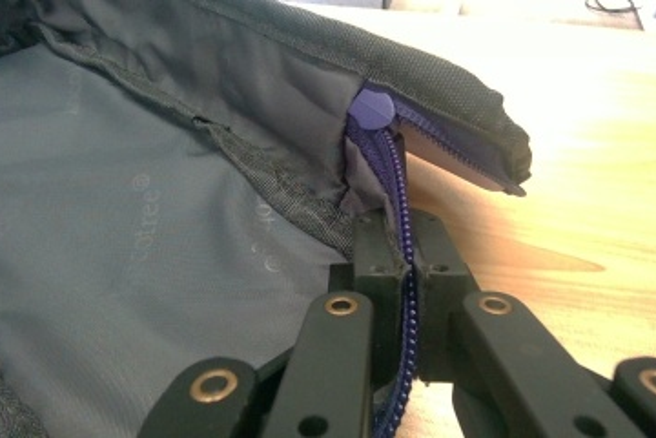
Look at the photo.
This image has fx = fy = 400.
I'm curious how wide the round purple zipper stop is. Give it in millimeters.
11 mm.
